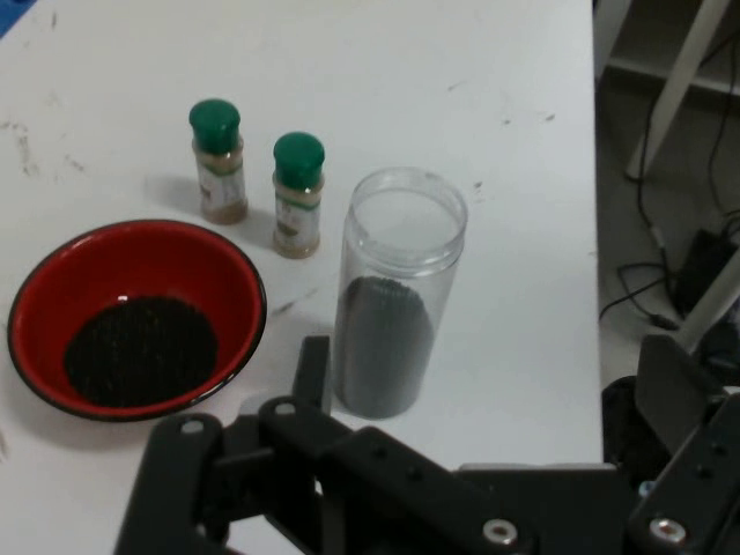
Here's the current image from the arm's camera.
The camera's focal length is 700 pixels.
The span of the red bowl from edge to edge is 15.5 centimetres.
